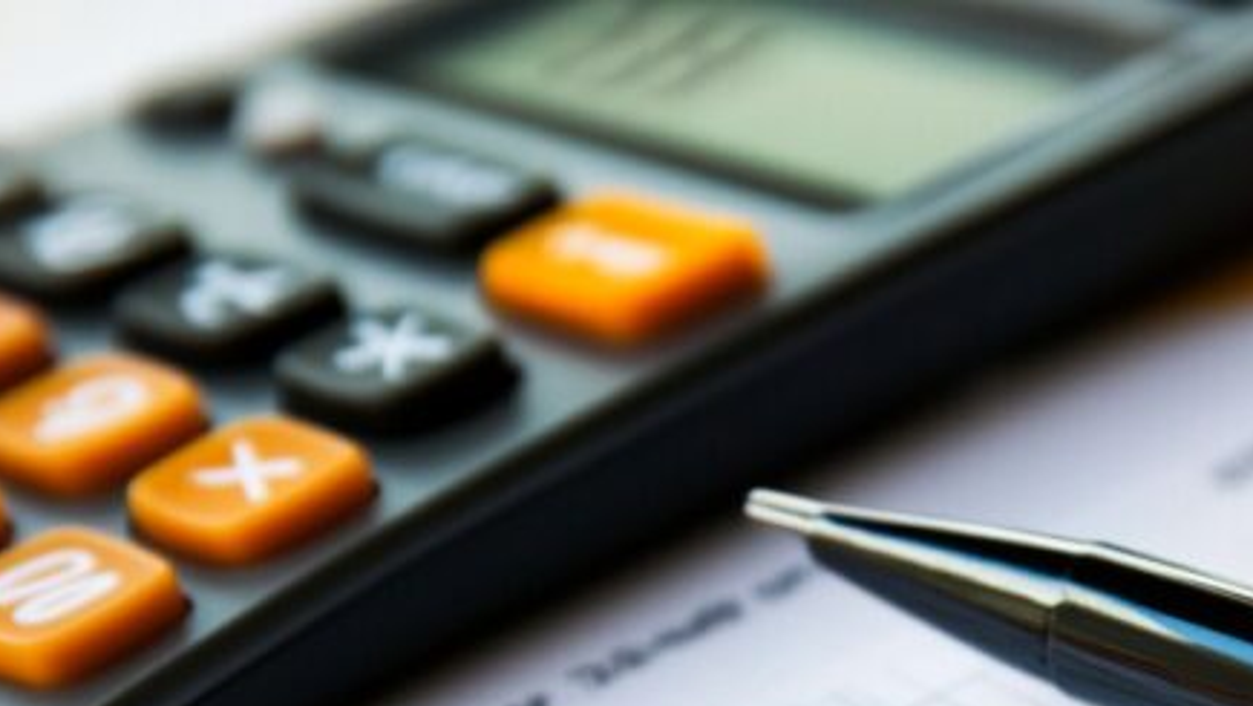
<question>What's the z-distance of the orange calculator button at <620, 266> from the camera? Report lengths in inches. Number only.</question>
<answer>9.1</answer>
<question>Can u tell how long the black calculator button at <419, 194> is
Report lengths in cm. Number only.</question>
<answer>1.7</answer>
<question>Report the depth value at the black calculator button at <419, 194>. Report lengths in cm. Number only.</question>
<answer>24.5</answer>
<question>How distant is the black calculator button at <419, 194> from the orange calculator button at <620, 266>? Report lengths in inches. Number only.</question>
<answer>0.8</answer>
